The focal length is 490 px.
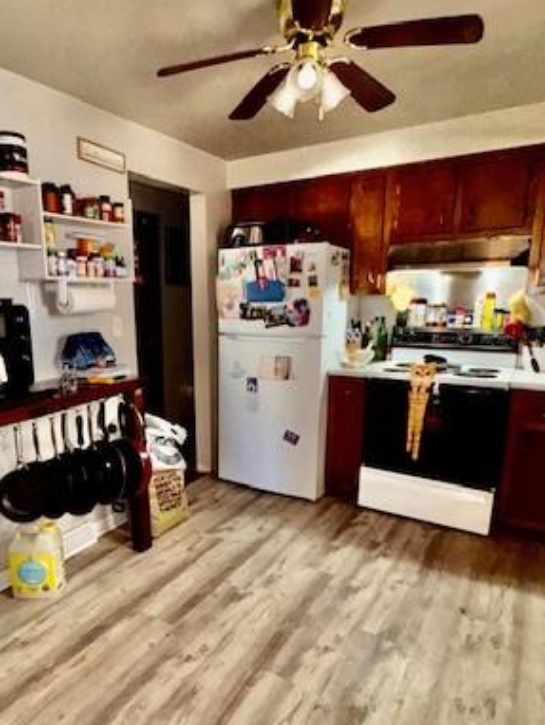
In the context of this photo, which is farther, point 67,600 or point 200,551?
point 200,551

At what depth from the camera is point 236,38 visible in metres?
2.05

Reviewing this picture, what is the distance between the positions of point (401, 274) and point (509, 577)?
1.96 m

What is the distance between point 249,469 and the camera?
3432 mm

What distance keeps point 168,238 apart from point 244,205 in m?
0.88

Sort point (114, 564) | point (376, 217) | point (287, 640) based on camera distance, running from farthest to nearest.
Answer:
point (376, 217) > point (114, 564) > point (287, 640)

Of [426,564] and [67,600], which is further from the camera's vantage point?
[426,564]

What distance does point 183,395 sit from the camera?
4511 millimetres

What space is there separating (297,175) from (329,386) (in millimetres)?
1510

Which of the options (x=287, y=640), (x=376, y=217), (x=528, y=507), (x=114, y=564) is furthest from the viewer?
(x=376, y=217)

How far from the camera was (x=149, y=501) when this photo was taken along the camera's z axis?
2574 millimetres

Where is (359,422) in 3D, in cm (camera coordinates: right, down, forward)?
(53, 40, 322)

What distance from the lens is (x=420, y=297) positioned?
3.51 metres

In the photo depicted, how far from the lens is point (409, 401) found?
9.77 ft

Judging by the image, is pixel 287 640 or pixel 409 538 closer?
pixel 287 640

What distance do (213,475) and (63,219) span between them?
217cm

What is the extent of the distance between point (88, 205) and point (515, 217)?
236cm

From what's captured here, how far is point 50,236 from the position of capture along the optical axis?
2.26 m

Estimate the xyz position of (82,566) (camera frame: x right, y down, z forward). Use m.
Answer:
(-1.00, 1.08, 2.38)

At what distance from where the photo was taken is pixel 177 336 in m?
4.43

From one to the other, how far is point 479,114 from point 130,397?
2.55 meters

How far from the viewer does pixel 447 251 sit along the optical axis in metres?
3.31

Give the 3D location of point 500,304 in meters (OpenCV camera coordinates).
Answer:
(1.36, -0.33, 3.29)
